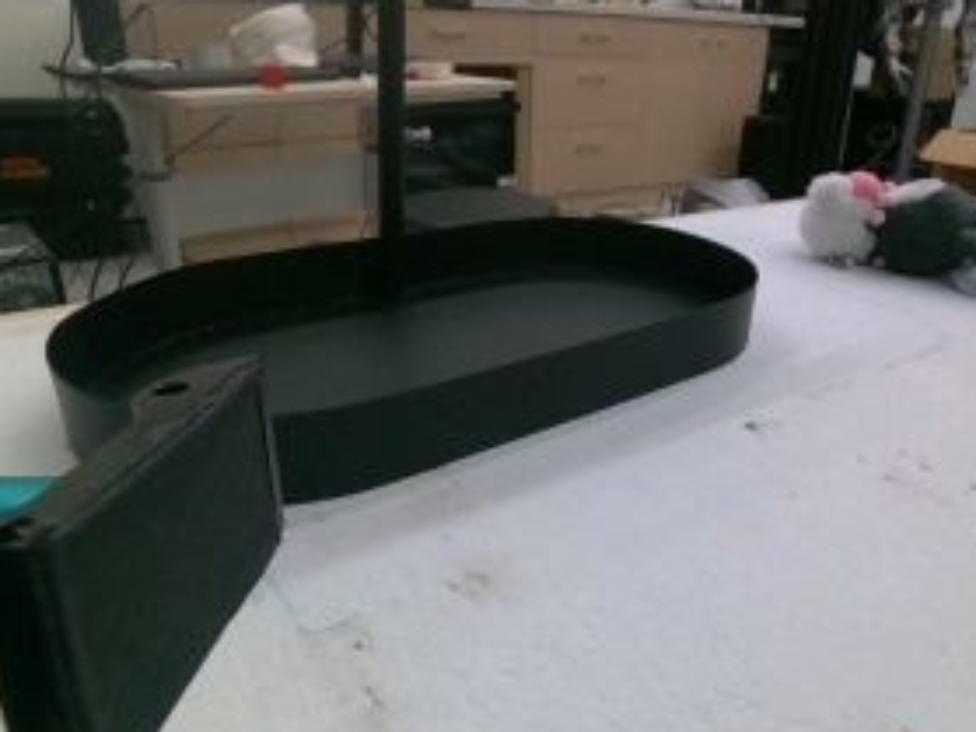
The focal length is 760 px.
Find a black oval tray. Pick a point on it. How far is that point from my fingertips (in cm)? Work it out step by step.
Where the fingertips would meet: pixel (628, 399), depth ≈ 11.4 cm
Black oval tray: pixel (400, 351), depth ≈ 32.8 cm
Forward = object depth - fingertip depth = 32.8 - 11.4 = 21.4 cm
Right of the fingertips ≈ -8.0 cm
Down from the fingertips ≈ -0.6 cm
Distance = √(forward² + right² + down²) = √(21.4² + (-8.0)² + (-0.6)²) = 22.9 cm
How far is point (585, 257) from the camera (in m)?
0.431
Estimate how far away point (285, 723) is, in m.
0.155
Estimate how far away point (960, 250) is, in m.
0.435
